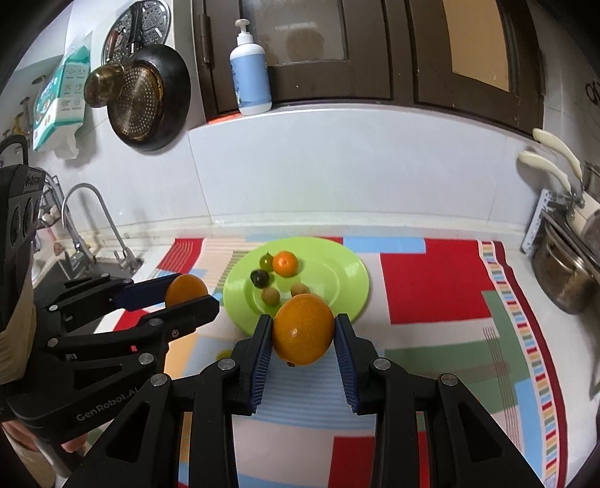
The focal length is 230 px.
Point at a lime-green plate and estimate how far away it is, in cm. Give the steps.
Pixel: (334, 273)
Opposite edges: (223, 292), (367, 272)
Size in the image = sqrt((367 - 223)**2 + (292 - 272)**2) = 145 px
Physical size ~ 21.9 cm
Distance = focal length * physical size / size in the image = 230 * 21.9 / 145 = 34.7 cm
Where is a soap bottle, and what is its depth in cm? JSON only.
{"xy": [242, 73], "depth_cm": 27.2}
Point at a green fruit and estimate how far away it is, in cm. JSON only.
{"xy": [267, 259], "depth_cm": 37.0}
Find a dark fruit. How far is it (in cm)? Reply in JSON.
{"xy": [259, 277], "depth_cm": 34.1}
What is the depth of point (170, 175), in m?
0.40
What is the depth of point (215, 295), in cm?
35.5
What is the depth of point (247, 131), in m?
0.33
